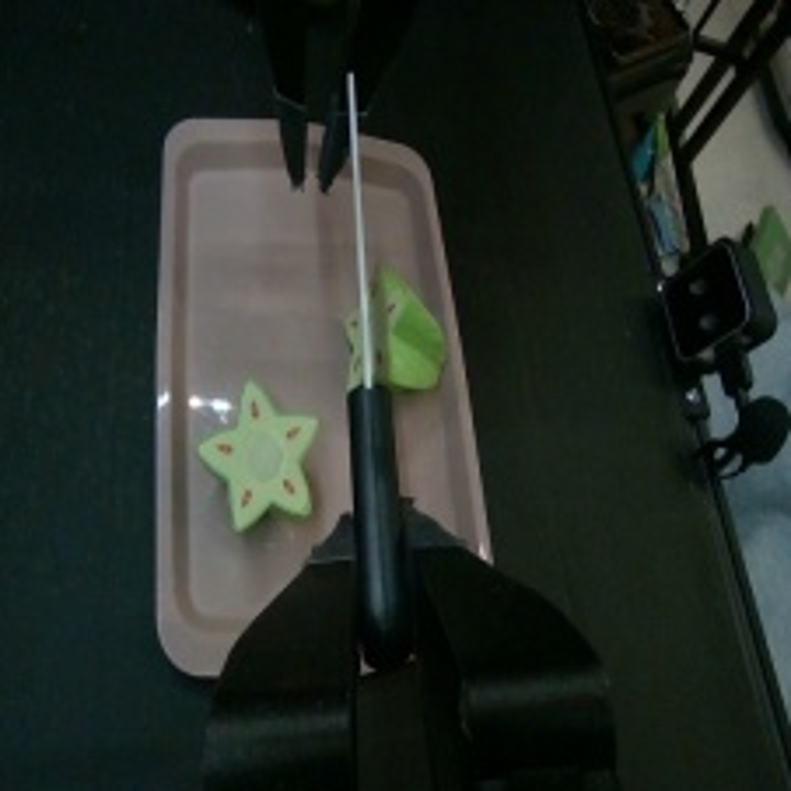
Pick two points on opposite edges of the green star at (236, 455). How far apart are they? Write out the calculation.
Physical span: about 4.0 cm
Opposite edges: (200, 452), (302, 461)
Span in the image = sqrt((302 - 200)^2 + (461 - 452)^2) = 102 px
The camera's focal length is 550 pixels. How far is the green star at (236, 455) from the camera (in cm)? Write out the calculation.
Depth = focal length * physical span / span in the image = 550 * 4.0 / 102 = 21.6 cm
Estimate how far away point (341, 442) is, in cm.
26.3
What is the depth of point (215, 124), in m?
0.289
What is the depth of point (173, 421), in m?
0.242
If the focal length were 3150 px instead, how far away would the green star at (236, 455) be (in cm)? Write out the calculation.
Depth = focal length * physical span / span in the image = 3150 * 4.0 / 102 = 123.5 cm
